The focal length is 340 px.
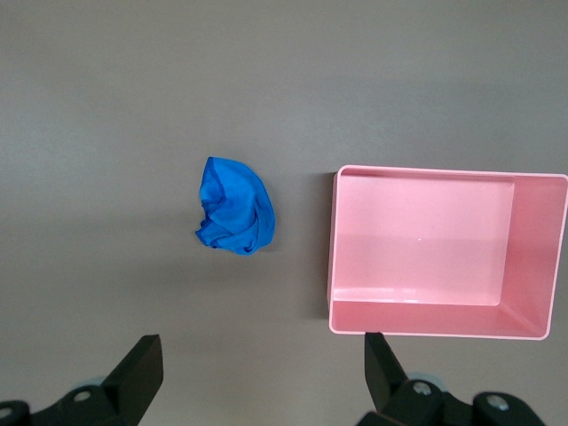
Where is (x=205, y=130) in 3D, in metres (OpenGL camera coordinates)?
(-0.130, 0.137, -0.555)

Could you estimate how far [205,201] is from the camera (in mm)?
558

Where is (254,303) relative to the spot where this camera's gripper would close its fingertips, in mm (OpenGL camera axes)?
(-45, -96, -434)

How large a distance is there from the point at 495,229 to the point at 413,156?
19.2 cm

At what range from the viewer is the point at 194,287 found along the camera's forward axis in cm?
59.4

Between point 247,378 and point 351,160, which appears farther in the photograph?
point 247,378

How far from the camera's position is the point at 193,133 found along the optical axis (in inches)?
21.88

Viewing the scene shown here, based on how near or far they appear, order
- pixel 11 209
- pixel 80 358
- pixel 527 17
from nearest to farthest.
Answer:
pixel 527 17 → pixel 11 209 → pixel 80 358

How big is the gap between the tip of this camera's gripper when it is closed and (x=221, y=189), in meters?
0.418

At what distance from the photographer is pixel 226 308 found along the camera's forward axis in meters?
0.599

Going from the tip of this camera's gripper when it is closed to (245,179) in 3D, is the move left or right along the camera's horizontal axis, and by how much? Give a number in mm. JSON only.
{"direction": "left", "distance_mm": 54}

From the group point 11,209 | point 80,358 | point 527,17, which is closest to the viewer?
point 527,17

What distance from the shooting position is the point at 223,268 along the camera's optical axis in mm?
589

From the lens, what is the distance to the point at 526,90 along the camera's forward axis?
0.544 meters

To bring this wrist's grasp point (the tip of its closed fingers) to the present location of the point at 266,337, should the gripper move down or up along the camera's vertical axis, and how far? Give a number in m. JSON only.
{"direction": "down", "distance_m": 0.158}

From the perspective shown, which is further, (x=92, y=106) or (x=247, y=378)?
(x=247, y=378)

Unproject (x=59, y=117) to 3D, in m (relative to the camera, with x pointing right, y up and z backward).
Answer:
(-0.366, 0.157, -0.551)

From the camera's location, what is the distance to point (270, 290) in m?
0.594

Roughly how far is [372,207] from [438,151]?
0.140 m

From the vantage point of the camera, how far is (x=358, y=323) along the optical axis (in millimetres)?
523

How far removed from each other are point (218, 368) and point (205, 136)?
1.342 feet

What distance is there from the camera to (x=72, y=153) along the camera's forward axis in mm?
559

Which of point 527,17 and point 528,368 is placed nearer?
point 527,17

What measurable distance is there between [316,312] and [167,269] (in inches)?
10.58

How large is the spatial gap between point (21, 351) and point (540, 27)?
3.361ft

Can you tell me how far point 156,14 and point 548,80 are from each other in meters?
0.627

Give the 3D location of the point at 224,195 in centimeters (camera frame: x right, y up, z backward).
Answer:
(-9.9, 3.0, -55.8)
